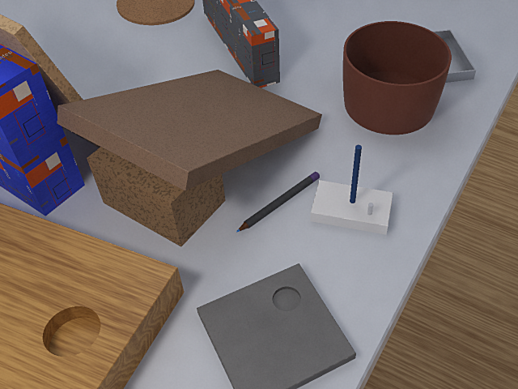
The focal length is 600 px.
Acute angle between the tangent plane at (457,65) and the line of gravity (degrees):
90
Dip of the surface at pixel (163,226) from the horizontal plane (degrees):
90
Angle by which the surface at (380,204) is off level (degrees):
0
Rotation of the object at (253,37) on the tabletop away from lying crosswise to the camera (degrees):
67
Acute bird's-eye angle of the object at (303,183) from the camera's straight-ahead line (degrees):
52
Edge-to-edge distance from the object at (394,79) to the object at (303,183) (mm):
84
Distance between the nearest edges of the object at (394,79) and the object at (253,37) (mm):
70
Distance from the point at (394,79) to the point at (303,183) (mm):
185
